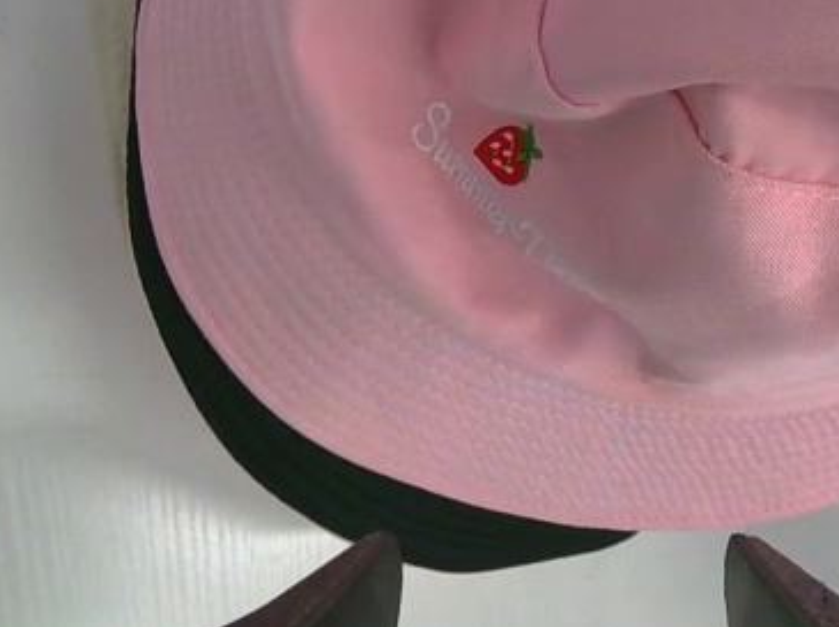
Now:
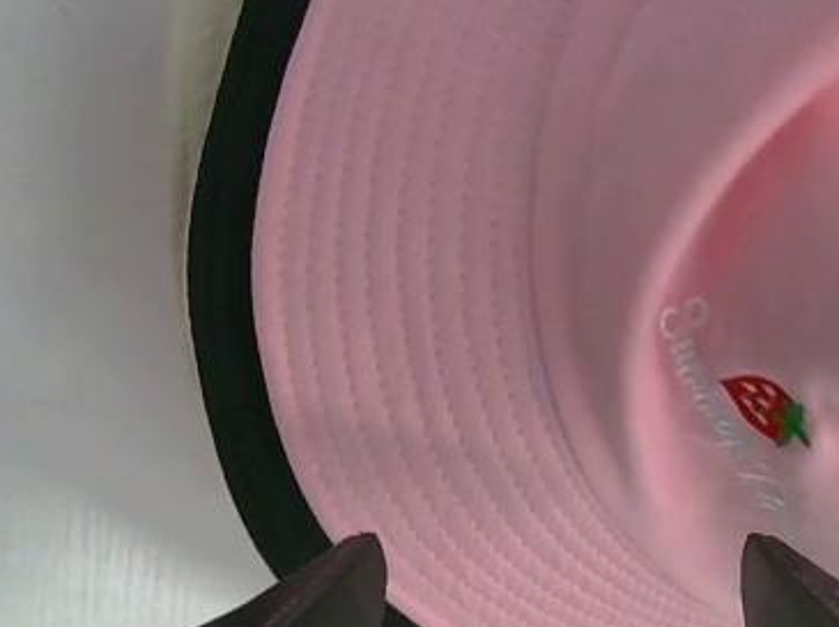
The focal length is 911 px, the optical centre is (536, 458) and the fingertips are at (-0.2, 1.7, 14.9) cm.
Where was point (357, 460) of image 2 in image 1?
[293, 377]
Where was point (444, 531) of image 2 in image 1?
[386, 408]
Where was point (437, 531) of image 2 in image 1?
[381, 410]
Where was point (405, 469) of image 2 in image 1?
[326, 372]
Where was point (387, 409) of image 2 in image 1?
[285, 330]
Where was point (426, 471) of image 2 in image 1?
[339, 368]
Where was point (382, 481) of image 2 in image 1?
[318, 387]
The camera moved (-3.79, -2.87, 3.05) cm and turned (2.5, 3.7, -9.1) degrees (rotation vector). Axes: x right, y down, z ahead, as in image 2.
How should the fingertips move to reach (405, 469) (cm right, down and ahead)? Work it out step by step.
Same point in image 1: (326, 372)
Lens distortion: small
Without the rotation = (326, 372) rotated by (-2.5, -3.7, 9.1) degrees = (278, 374)
Shift in x = 278 − 405 = -127 px
Pixels from centre = 278 − 536 = -258 px
Depth = (focal length × move right − pixels from centre × move ahead) / shift = (911 × (-3.79) − (-258) × 3.05) / (-127) = (-3452.69 − (-786.9)) / (-127) = -2665.79 / (-127) = 21.0 cm
Right of the camera = (x − centre x) × depth / focal length = (405 − 536) × 21.0 / 911 = -3.0 cm
Down from the camera = (y − centre y) × depth / focal length = (469 − 458) × 21.0 / 911 = 0.3 cm
Offset = (right, down, depth) − fingertips = (-3.0, 0.3, 21.0) − (-0.2, 1.7, 14.9) = (-2.8, -1.4, 6.1) cm
Between the fingers? no
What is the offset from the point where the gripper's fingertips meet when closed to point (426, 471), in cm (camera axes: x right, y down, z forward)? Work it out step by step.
Same point in image 1: (339, 368)
Lens distortion: small
Without the rotation = (339, 368) rotated by (-2.5, -3.7, 9.1) degrees = (292, 372)
Shift in x = 292 − 426 = -134 px
Pixels from centre = 292 − 536 = -244 px
Depth = (focal length × move right − pixels from centre × move ahead) / shift = (911 × (-3.79) − (-244) × 3.05) / (-134) = (-3452.69 − (-744.2)) / (-134) = -2708.49 / (-134) = 20.2 cm
Right of the camera = (x − centre x) × depth / focal length = (426 − 536) × 20.2 / 911 = -2.4 cm
Down from the camera = (y − centre y) × depth / focal length = (471 − 458) × 20.2 / 911 = 0.3 cm
Offset = (right, down, depth) − fingertips = (-2.4, 0.3, 20.2) − (-0.2, 1.7, 14.9) = (-2.2, -1.4, 5.3) cm
Between the fingers? no
